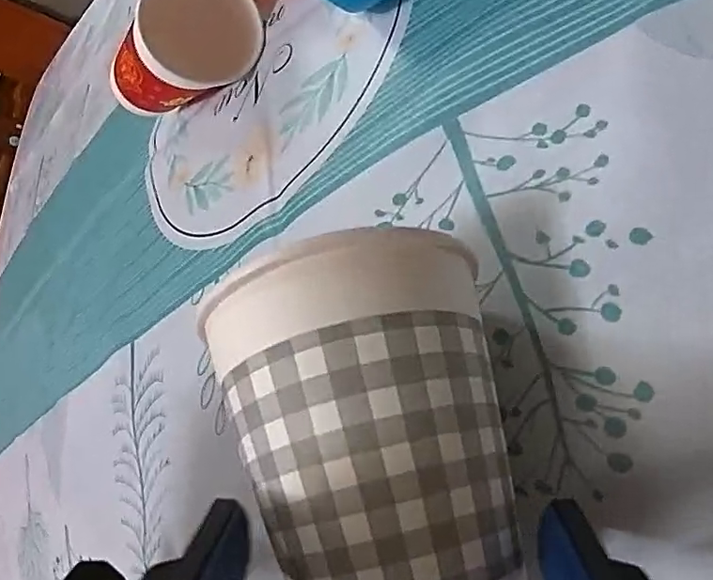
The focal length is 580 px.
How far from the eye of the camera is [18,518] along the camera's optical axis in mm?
394

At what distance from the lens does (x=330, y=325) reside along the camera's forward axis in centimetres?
10.9

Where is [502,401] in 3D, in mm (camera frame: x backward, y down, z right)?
(-147, 29, 39)

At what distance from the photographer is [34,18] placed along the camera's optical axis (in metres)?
0.686

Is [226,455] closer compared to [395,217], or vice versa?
[395,217]

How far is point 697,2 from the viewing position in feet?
0.438

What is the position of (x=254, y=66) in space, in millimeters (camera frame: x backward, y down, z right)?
(-282, -117, -54)

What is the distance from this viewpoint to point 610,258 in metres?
0.137

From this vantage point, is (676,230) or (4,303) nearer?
(676,230)

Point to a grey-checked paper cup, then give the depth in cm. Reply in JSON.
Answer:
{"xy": [378, 445], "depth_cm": 10.3}

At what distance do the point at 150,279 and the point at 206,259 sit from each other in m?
0.054

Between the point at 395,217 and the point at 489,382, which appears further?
the point at 395,217

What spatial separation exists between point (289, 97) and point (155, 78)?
0.246ft

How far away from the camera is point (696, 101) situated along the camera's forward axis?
12.9cm

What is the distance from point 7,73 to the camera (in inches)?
30.58

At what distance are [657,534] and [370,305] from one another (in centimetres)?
8.4

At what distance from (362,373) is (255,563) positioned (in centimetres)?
12.6

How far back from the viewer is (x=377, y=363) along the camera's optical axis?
10.7 cm
